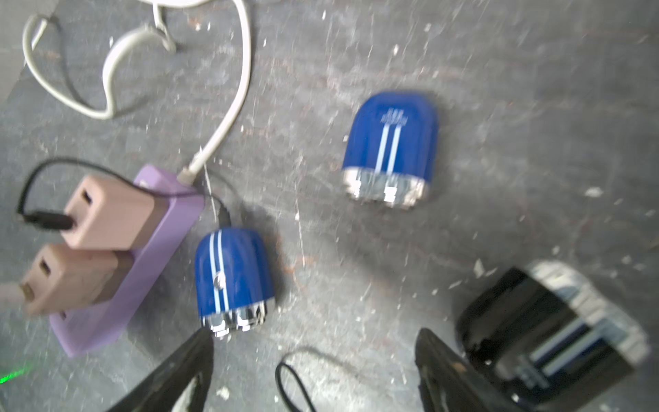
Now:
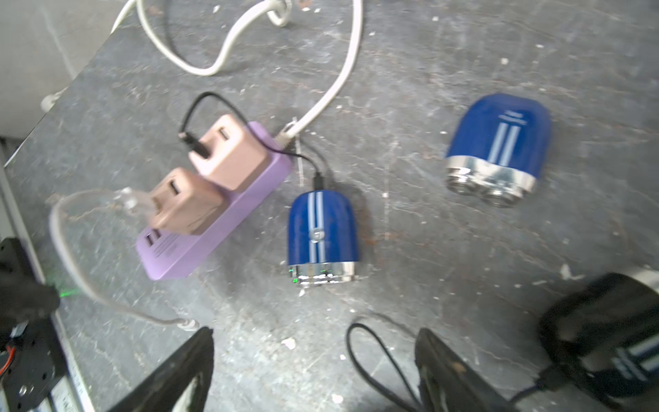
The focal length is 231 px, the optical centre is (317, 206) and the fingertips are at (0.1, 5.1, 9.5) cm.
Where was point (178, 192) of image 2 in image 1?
[50, 272]
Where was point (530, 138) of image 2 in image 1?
[416, 136]
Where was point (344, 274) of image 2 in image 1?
[256, 316]
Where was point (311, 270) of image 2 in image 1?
[220, 319]
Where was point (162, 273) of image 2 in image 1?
[78, 348]
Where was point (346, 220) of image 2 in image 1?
[253, 256]
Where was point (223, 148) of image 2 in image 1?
[87, 214]
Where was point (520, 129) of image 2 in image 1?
[401, 130]
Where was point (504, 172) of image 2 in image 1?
[393, 180]
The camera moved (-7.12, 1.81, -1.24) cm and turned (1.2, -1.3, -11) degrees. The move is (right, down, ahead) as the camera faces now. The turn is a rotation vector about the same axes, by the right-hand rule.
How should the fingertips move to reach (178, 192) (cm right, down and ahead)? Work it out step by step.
Match in image 1: (50, 272)
Lens distortion: small
With the camera's turn undone = (50, 272) rotated by (-1.2, 1.3, 11) degrees = (53, 225)
Disparity in x = 53 - 178 = -125 px
Pixels from centre = 53 - 317 = -264 px
Depth = (focal length * move right - pixels from centre * move ahead) / disparity = (231 * (-7.12) - (-264) * (-1.24)) / (-125) = (-1644.72 - 327.36) / (-125) = -1972.08 / (-125) = 15.8 cm
Right of the camera = (x - centre x) * depth / focal length = (178 - 317) * 15.8 / 231 = -9.5 cm
Down from the camera = (y - centre y) * depth / focal length = (192 - 206) * 15.8 / 231 = -1.0 cm
Offset = (right, down, depth) - fingertips = (-9.5, -1.0, 15.8) - (0.1, 5.1, 9.5) = (-9.6, -6.1, 6.3) cm
Would closing now pinch that exact spot? no
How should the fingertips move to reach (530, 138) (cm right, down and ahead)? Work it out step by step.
Match in image 1: (416, 136)
Lens distortion: small
With the camera's turn undone = (416, 136) rotated by (-1.2, 1.3, 11) degrees = (433, 161)
Disparity in x = 433 - 530 = -97 px
Pixels from centre = 433 - 317 = 116 px
Depth = (focal length * move right - pixels from centre * move ahead) / disparity = (231 * (-7.12) - 116 * (-1.24)) / (-97) = (-1644.72 - (-143.84)) / (-97) = -1500.88 / (-97) = 15.5 cm
Right of the camera: about 14.3 cm
Down from the camera: about -4.3 cm
Offset = (right, down, depth) - fingertips = (14.3, -4.3, 15.5) - (0.1, 5.1, 9.5) = (14.2, -9.4, 6.0) cm
Would closing now pinch that exact spot? no
